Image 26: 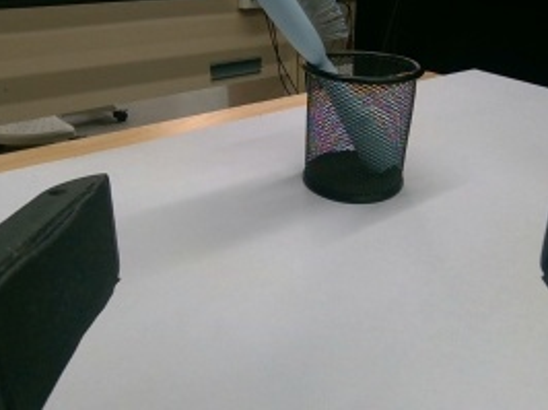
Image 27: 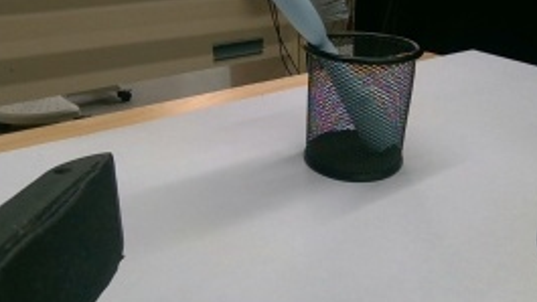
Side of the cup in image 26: right.
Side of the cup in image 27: right.
